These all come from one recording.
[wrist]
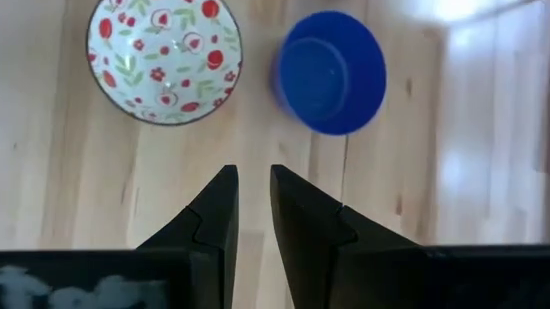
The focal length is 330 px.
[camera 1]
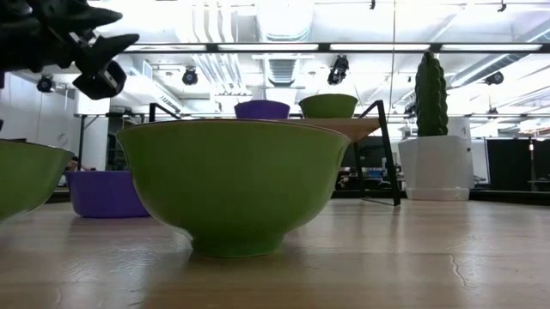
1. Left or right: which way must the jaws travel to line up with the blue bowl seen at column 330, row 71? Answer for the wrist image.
right
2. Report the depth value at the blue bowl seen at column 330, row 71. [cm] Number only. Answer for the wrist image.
35.8
